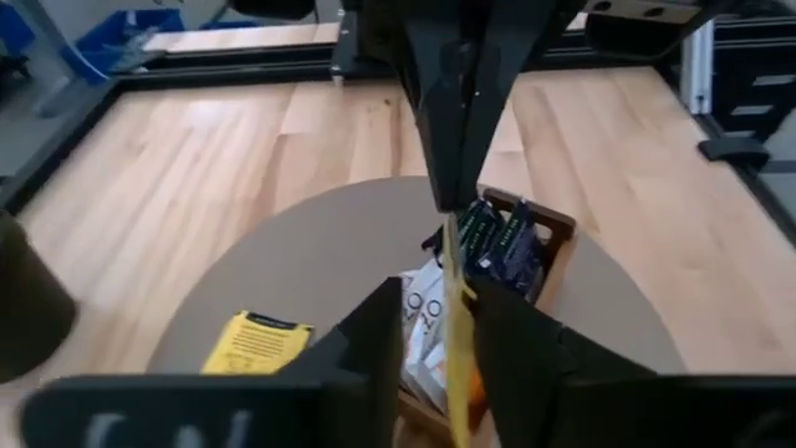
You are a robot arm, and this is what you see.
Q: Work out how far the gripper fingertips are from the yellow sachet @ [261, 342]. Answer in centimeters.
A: 22.9
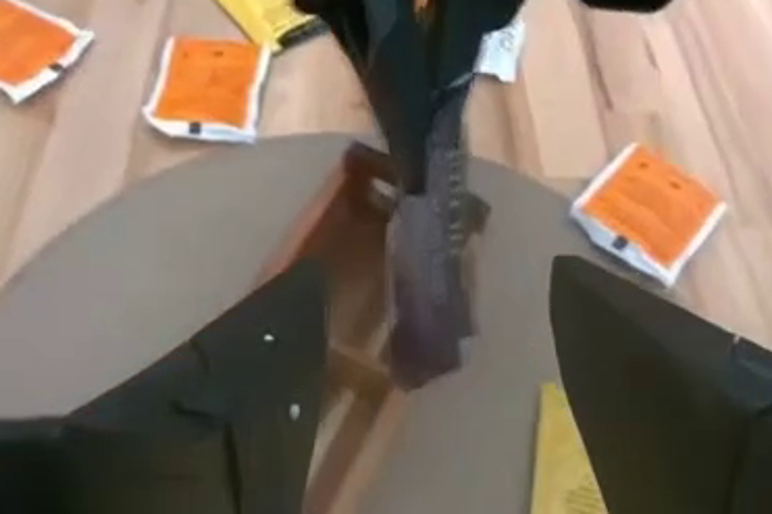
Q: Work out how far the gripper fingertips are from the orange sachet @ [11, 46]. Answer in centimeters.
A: 38.3
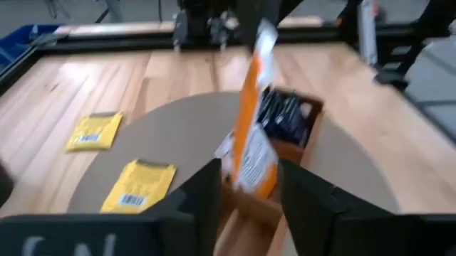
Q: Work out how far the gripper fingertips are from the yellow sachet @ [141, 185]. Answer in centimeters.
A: 20.7
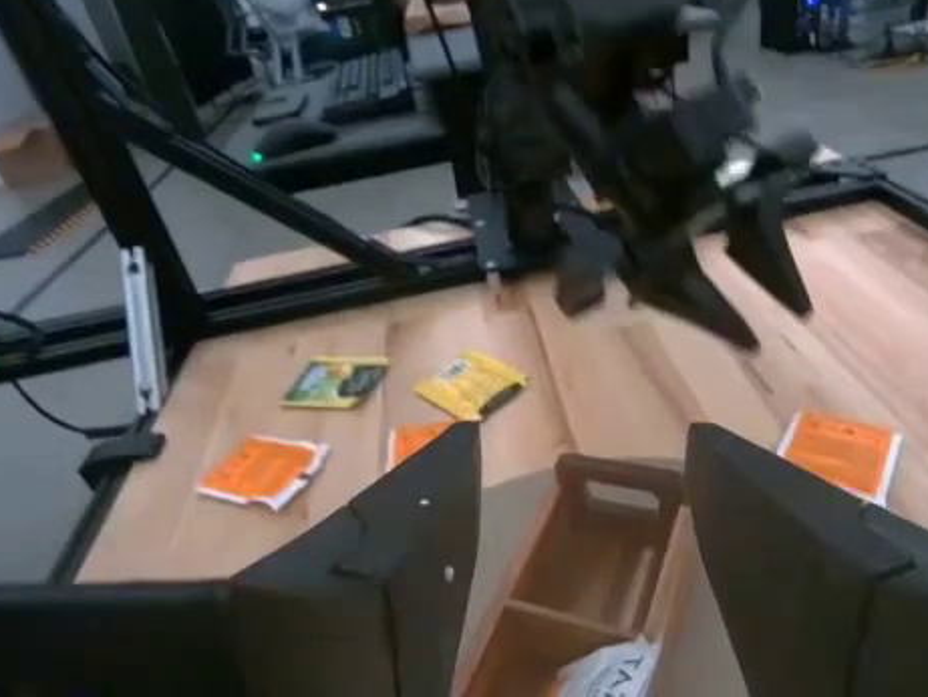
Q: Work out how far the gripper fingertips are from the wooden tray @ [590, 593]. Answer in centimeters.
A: 25.9
